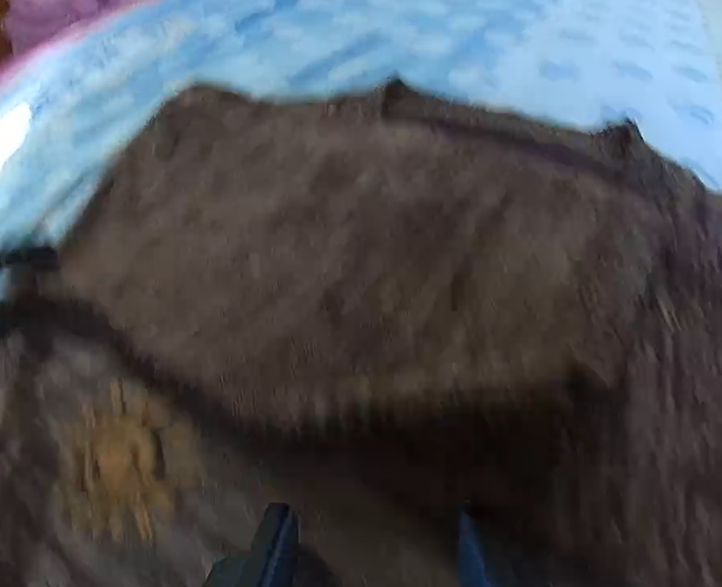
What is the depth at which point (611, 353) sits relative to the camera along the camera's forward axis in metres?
0.131

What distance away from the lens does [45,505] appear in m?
0.126

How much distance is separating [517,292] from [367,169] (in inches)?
3.64

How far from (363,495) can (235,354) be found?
6.3 cm

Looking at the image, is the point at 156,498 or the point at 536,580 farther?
the point at 156,498

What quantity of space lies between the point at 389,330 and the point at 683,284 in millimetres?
103

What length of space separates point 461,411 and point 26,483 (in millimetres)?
146

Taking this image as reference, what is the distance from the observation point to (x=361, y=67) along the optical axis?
30.5 cm

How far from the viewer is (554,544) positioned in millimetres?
100

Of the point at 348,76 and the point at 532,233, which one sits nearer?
the point at 532,233

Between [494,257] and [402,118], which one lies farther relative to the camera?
[402,118]

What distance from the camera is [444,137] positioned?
0.724 ft

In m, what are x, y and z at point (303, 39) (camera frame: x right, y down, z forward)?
(-0.049, -0.222, 0.387)

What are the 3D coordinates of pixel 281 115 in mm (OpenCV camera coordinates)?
(-43, -97, 254)

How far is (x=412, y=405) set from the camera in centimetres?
13.0

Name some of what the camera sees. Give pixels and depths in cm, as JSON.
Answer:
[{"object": "sweater", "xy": [368, 286], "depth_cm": 16.5}, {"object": "blanket", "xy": [448, 12], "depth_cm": 37.7}]

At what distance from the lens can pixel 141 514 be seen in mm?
121

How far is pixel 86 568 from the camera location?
11.1 cm
